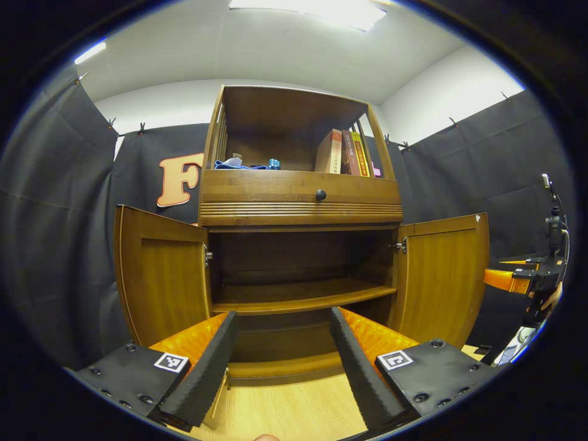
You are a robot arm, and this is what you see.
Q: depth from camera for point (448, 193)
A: 915 mm
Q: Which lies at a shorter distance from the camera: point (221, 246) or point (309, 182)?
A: point (309, 182)
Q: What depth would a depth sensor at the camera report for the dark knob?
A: 454 mm
